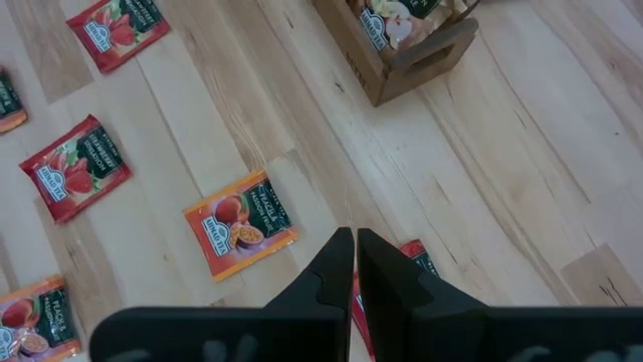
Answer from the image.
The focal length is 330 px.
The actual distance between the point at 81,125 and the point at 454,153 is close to 13 inches.
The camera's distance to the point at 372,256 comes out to 3 inches.
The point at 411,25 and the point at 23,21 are 14 inches apart.
